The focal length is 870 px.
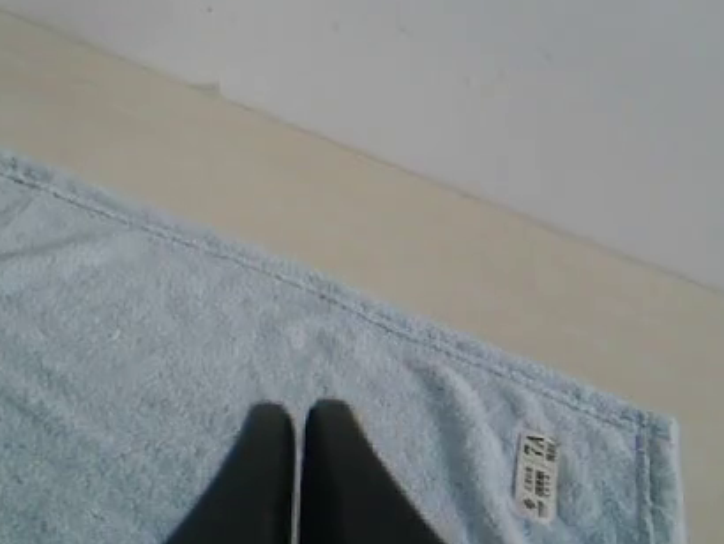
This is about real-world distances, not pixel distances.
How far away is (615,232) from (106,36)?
42.9 cm

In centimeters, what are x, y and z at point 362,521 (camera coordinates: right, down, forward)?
(0.0, 2.4, 8.6)

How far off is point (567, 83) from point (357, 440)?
564mm

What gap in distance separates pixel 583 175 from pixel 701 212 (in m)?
0.087

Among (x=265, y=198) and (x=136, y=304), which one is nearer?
(x=136, y=304)

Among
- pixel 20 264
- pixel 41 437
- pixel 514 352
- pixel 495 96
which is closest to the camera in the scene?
pixel 41 437

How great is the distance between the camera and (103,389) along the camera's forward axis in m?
0.412

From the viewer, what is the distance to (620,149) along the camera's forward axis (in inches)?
25.32

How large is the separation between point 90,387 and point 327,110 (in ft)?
1.114

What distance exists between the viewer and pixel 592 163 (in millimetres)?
654

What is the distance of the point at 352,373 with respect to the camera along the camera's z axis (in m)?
0.478

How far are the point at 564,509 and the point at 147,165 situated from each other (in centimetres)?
33.8

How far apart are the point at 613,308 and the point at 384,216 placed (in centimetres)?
17.2

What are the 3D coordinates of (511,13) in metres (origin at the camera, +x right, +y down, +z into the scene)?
(0.103, -0.179, 0.605)

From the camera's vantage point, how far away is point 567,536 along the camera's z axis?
17.19 inches

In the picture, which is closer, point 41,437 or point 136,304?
point 41,437

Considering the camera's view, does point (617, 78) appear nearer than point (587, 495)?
No

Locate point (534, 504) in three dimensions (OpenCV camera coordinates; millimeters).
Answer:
(85, 115, 446)

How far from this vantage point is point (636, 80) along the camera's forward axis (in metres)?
0.613

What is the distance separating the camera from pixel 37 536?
345 mm

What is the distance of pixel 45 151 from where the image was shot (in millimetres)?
556

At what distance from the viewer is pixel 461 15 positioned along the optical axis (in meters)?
0.613

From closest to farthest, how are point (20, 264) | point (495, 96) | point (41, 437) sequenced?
point (41, 437)
point (20, 264)
point (495, 96)
